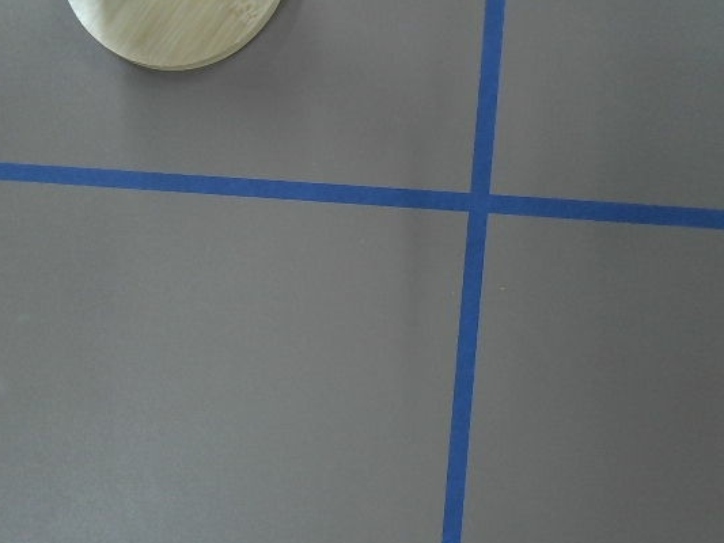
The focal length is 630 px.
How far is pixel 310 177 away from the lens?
1.107 ft

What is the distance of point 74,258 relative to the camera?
347 millimetres

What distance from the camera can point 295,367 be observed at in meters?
0.34

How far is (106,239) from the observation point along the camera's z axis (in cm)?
34.5

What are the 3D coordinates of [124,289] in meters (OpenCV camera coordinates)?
(-0.132, 0.010, 0.345)

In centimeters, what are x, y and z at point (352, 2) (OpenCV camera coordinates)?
(-0.5, -14.2, 33.4)

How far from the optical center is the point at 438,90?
0.33 m

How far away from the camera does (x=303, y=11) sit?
0.34m

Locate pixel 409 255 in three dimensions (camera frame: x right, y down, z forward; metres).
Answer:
(0.025, -0.008, 0.336)

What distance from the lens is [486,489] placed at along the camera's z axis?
0.34 m

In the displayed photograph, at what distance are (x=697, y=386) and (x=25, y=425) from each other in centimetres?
36.4

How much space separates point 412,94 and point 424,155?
33mm

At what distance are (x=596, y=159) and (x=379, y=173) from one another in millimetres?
111

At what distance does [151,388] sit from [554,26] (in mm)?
288

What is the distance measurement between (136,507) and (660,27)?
377 mm

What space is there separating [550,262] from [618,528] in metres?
0.14

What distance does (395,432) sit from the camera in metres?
0.34

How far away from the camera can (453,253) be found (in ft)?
1.10
